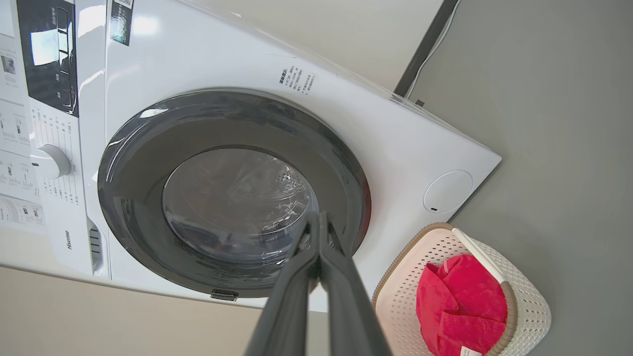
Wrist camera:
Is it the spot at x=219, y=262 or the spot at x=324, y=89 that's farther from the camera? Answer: spot at x=219, y=262
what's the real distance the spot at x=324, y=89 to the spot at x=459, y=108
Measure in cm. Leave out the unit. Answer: 43.8
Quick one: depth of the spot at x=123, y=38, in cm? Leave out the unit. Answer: 30.8
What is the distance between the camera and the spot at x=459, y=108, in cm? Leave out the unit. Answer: 61.3
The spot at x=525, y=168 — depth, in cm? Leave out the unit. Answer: 44.8
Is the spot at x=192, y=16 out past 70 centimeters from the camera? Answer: No
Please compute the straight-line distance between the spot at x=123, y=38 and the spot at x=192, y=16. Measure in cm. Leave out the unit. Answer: 9.8
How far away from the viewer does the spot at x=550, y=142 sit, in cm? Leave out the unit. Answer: 42.1
